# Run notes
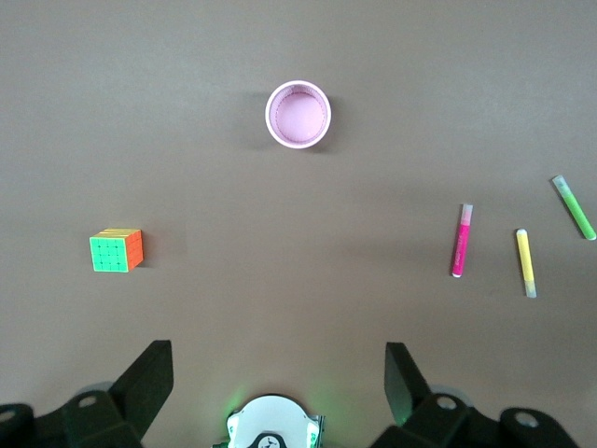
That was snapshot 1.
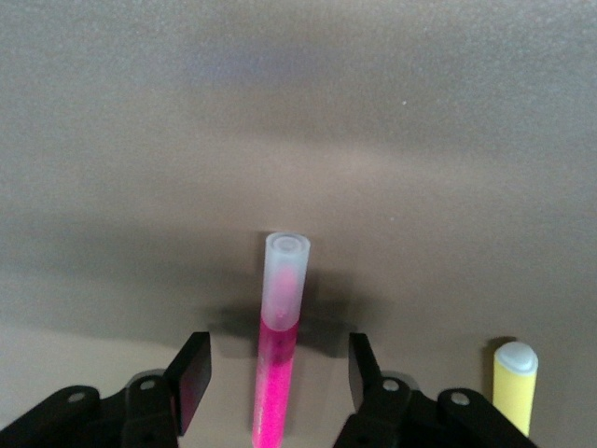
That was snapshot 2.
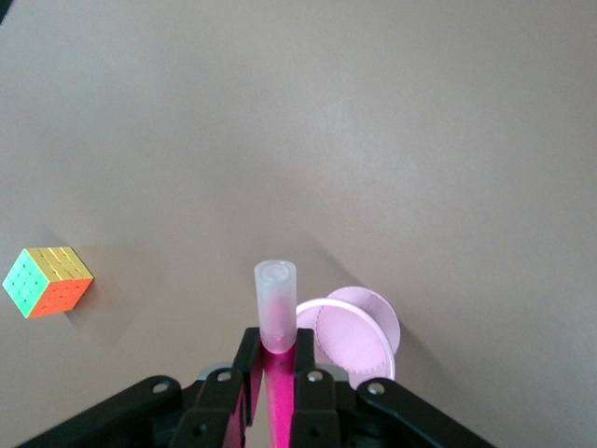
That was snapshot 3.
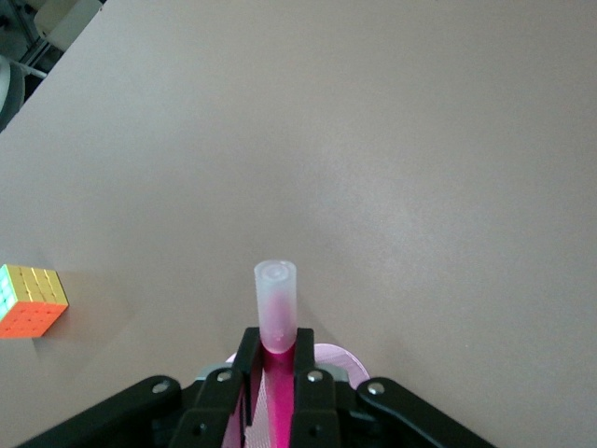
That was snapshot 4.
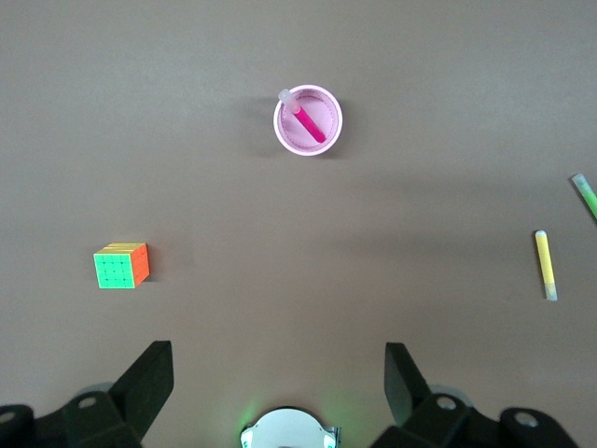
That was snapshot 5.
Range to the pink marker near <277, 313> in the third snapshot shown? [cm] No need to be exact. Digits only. 14
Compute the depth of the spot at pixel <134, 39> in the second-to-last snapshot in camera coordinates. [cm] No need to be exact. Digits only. 52
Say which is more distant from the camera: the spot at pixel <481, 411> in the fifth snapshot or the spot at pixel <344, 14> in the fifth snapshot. spot at pixel <481, 411> in the fifth snapshot
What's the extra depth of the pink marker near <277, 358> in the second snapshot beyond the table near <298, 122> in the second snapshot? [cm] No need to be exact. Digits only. 4
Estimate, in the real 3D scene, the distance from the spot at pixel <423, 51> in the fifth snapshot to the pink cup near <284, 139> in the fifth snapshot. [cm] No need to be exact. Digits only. 25
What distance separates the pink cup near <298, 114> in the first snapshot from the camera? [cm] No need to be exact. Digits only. 57
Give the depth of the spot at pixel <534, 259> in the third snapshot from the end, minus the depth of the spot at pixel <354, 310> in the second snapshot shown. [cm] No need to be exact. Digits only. 15
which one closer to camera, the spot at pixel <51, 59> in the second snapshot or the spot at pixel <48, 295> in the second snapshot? spot at pixel <51, 59> in the second snapshot
